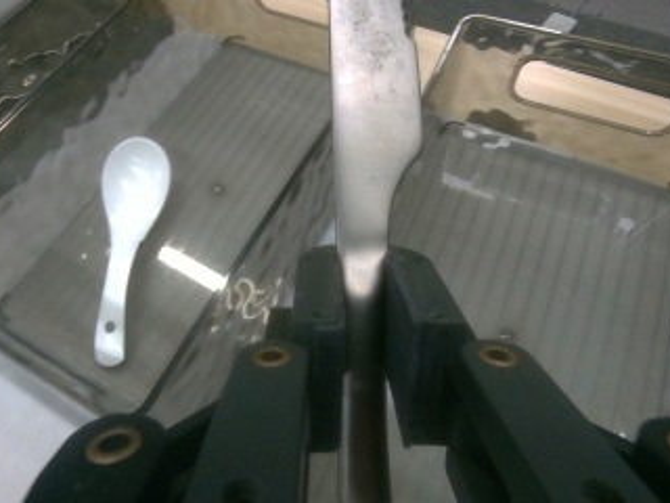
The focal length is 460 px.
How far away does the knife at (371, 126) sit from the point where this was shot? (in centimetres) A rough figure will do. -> 10 cm.
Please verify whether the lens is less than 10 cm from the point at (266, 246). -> No.
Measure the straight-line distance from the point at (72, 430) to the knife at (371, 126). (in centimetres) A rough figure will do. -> 22 cm.
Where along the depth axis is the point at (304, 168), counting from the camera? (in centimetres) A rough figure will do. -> 20 cm.
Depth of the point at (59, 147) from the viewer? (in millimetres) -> 252 mm.
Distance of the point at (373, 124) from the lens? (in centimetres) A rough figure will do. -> 10 cm.
